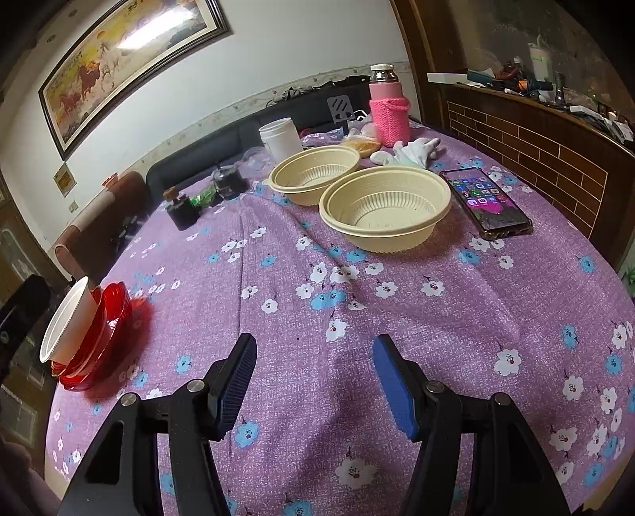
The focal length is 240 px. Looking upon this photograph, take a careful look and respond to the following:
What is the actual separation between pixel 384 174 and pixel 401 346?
222 mm

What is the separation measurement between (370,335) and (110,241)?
5.569ft

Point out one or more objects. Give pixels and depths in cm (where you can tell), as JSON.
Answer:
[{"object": "smartphone", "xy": [486, 203], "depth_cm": 24.1}, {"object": "white bowl", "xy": [70, 322]}, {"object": "brick-faced counter", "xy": [556, 167]}, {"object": "pink-sleeved bottle", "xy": [389, 115], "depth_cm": 39.6}, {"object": "white jar", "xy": [280, 139], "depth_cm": 48.1}]

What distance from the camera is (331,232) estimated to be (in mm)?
301

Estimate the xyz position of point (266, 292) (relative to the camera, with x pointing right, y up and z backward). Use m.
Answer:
(-0.051, -0.020, -0.259)

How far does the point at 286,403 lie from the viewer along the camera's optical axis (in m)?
0.165

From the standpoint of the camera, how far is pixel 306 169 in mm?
403

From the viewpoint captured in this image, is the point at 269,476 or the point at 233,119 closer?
the point at 269,476

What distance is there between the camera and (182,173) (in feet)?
4.554

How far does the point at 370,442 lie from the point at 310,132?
1.476m

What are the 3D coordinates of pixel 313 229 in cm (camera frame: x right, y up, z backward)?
(-0.1, 5.8, -31.6)

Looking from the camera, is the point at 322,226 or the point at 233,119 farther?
the point at 233,119

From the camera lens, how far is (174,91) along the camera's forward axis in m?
1.171

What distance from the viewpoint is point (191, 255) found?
0.375 metres

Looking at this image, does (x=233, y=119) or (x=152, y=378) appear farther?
(x=233, y=119)

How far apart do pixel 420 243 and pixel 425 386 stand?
0.195m

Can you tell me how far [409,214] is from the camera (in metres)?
0.278

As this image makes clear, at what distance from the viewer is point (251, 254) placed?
0.318m
